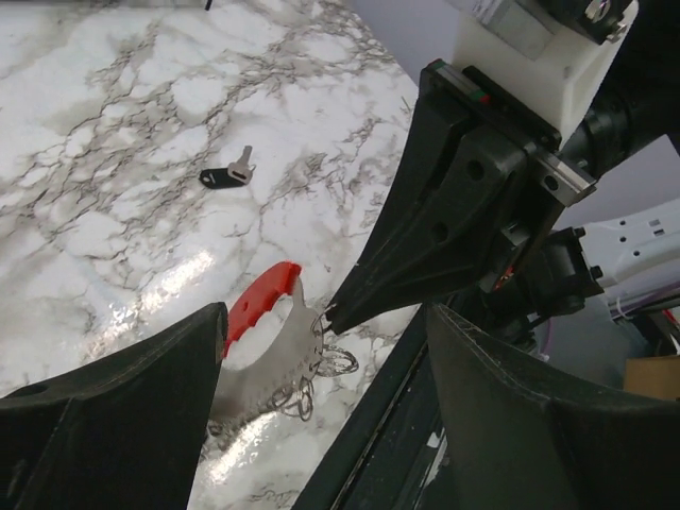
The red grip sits 12.3 cm from the gripper's fingertips.
